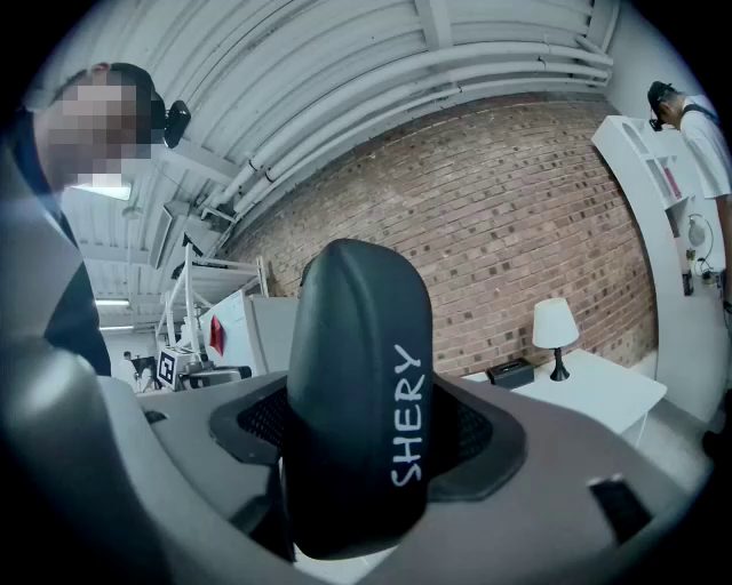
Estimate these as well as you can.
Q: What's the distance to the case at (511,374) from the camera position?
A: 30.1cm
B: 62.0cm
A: B: 62.0cm
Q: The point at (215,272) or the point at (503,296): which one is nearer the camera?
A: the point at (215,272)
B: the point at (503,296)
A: B: the point at (503,296)
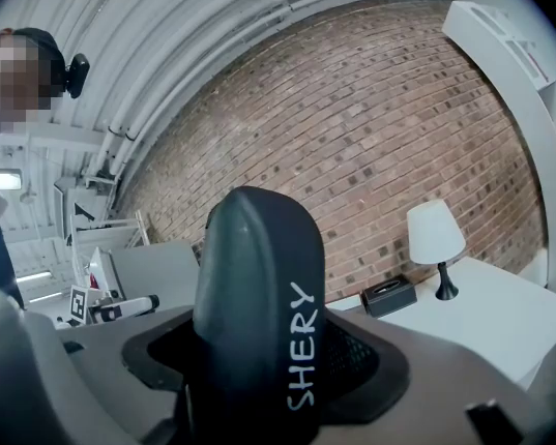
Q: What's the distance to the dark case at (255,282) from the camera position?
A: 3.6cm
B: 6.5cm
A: B: 6.5cm
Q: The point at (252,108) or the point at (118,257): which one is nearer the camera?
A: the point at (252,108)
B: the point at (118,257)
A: B: the point at (118,257)
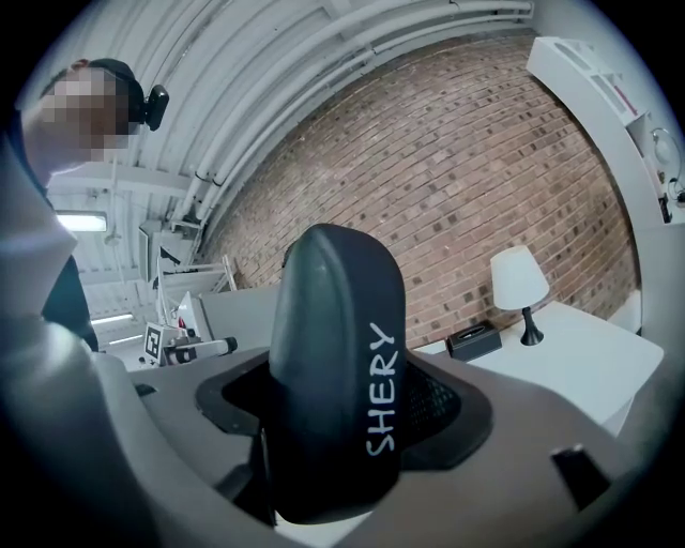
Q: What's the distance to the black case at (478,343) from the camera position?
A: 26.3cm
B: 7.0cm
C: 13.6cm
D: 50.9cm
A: D: 50.9cm
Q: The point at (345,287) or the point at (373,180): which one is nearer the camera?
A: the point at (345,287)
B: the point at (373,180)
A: A: the point at (345,287)
